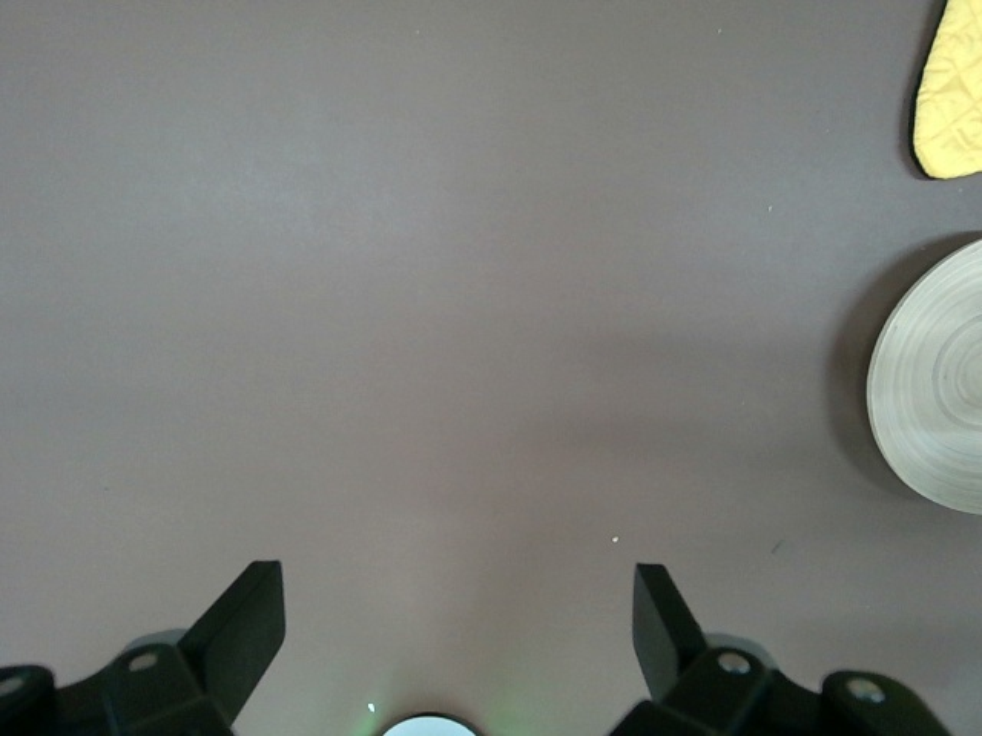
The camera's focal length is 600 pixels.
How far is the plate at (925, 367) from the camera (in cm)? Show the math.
Physical span ≈ 24.1 cm
Edge pixels: (924, 275), (924, 496)
Apparent span = 496 − 275 = 221 px
Depth = focal length × physical span ÷ apparent span = 600 × 24.1 ÷ 221 = 65.4 cm
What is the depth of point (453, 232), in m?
0.61
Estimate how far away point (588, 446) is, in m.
0.66
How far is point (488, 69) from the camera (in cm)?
58.3
